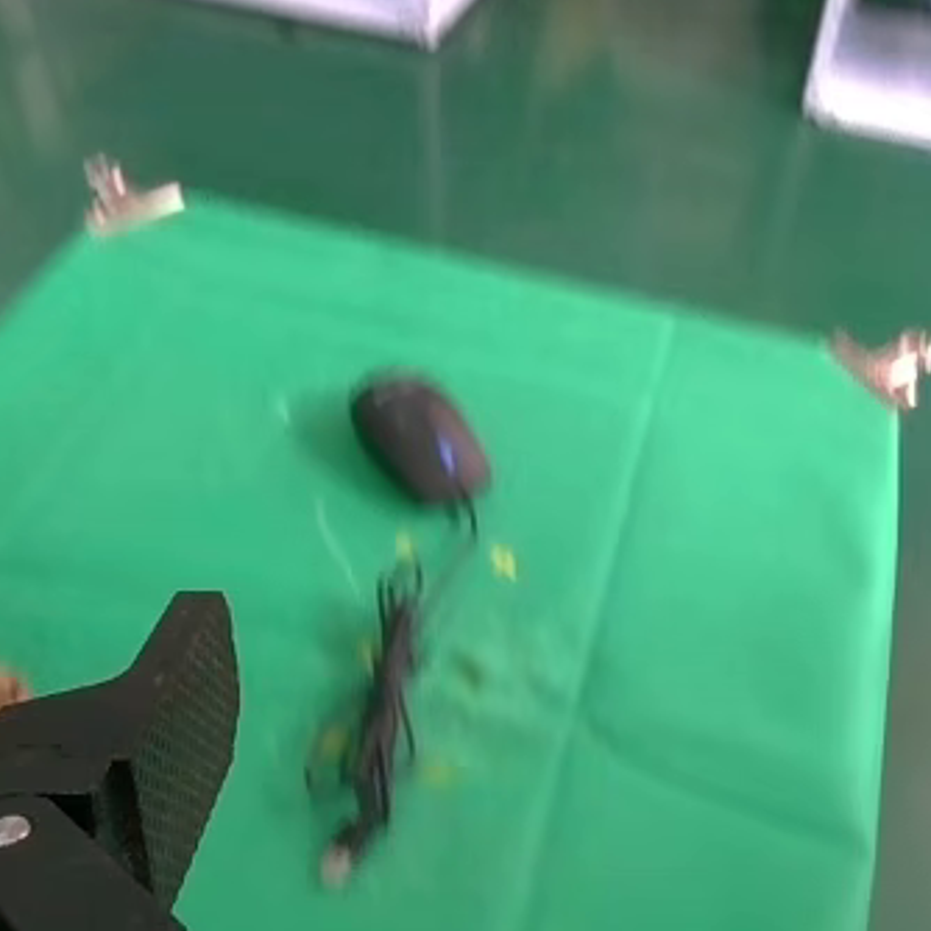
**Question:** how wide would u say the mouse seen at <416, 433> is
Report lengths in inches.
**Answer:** I'd say 2.3 inches.

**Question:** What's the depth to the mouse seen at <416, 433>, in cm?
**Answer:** That's 73.3 centimeters.

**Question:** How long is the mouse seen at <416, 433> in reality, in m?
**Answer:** My estimate is 0.098 meters.

